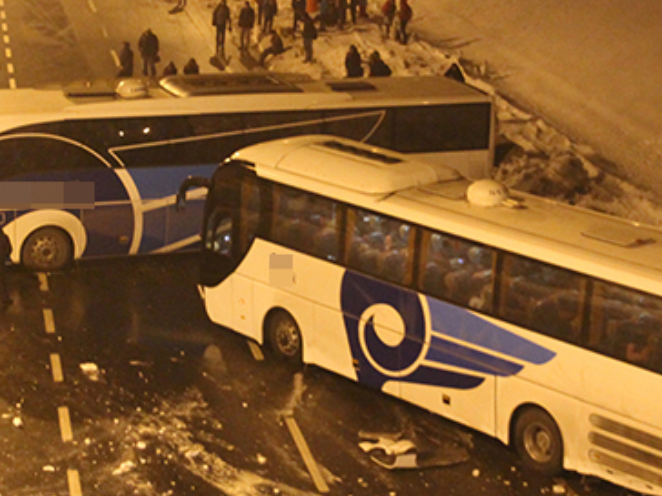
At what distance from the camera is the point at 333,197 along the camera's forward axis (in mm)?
15714

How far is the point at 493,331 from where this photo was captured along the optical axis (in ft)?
45.9

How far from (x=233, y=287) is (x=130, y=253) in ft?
10.6

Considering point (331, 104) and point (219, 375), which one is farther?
point (331, 104)

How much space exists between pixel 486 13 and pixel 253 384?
21307 mm

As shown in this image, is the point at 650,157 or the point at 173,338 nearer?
the point at 173,338

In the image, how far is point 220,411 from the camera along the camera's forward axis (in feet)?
49.9

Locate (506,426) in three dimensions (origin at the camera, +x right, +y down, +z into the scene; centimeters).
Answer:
(192, 194, 1416)

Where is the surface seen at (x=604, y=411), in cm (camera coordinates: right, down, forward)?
(276, 165, 1305)

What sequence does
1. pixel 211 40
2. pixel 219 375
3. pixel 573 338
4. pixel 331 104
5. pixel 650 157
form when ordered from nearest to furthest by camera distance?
pixel 573 338 → pixel 219 375 → pixel 331 104 → pixel 650 157 → pixel 211 40

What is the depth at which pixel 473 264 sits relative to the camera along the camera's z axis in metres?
14.2

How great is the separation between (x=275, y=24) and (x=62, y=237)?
17.1 meters

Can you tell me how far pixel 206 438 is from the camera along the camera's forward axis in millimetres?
14473

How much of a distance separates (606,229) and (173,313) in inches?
270

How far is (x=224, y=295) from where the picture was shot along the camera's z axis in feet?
57.3

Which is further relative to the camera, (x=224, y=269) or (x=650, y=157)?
(x=650, y=157)

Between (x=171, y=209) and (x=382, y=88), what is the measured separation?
432 centimetres

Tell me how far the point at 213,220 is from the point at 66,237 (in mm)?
3178

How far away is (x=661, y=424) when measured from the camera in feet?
40.9

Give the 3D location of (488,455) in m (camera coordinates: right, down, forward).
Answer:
(1.75, 2.31, 14.45)

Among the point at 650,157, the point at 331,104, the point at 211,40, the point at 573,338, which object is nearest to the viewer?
the point at 573,338

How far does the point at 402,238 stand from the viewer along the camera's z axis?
14.9 metres

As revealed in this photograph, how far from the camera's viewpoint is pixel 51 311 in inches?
719
